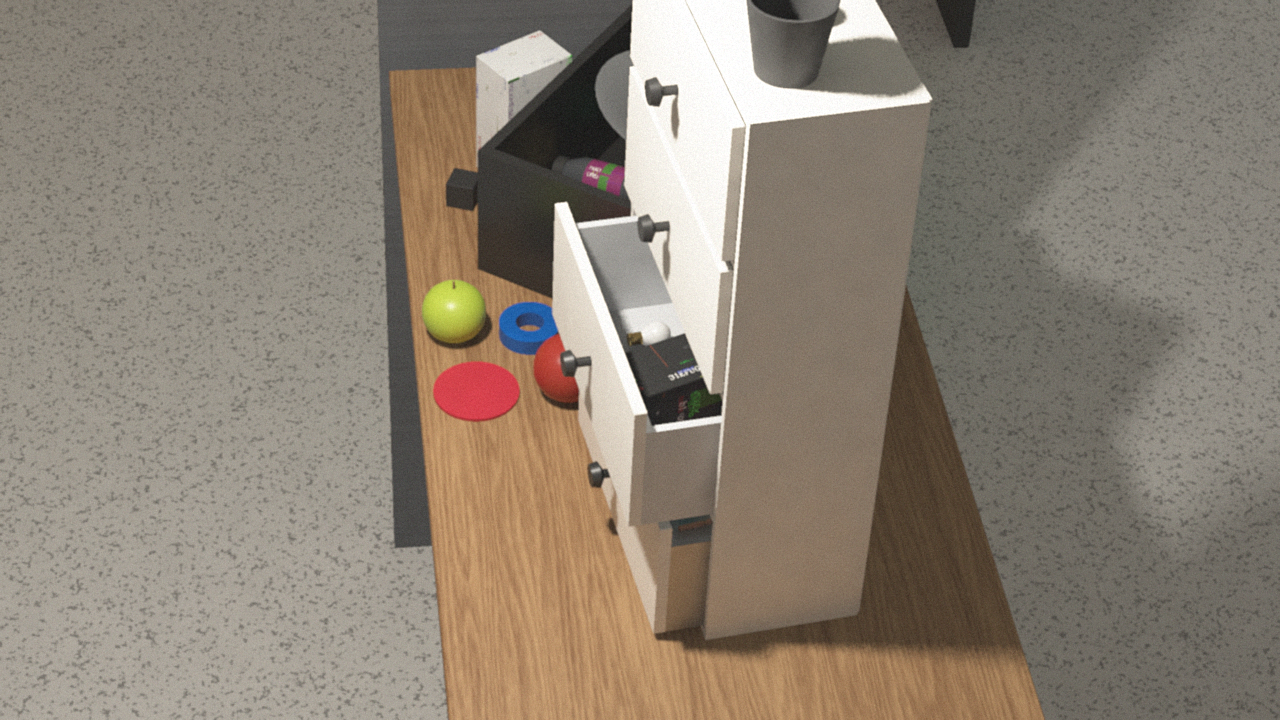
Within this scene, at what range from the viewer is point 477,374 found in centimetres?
282.3

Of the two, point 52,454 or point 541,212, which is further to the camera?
point 52,454

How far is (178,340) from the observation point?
4233 mm

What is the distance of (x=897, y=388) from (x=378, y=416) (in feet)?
4.783

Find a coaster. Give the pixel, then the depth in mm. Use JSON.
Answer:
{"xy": [476, 391], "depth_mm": 2802}

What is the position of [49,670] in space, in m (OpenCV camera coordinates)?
(-0.849, 0.446, 3.682)

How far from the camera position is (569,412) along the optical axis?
9.148 feet

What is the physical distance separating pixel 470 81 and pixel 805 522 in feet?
3.289

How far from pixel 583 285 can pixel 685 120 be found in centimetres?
25.4

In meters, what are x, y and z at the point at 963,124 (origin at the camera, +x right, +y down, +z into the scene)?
(0.604, -0.440, 4.783)

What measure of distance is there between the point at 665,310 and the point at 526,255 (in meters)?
0.298

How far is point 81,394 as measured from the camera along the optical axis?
13.532ft

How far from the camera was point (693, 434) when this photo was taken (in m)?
2.370

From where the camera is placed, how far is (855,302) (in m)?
2.294

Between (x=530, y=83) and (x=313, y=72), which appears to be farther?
(x=313, y=72)

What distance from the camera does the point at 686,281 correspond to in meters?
2.370

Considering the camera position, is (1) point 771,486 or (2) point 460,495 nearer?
(1) point 771,486

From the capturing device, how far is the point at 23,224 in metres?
4.445
